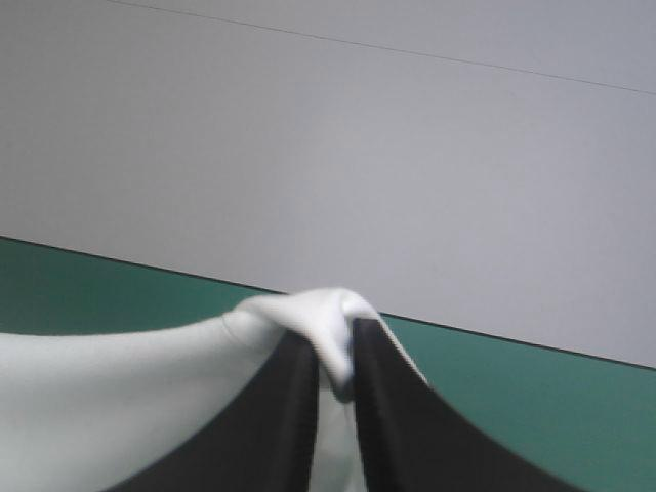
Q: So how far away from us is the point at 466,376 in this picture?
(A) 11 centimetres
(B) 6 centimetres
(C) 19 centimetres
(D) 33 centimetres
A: (D)
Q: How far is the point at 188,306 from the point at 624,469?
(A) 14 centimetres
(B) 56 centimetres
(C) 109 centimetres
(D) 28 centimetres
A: (D)
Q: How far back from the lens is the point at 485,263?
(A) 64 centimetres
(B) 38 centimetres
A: (B)
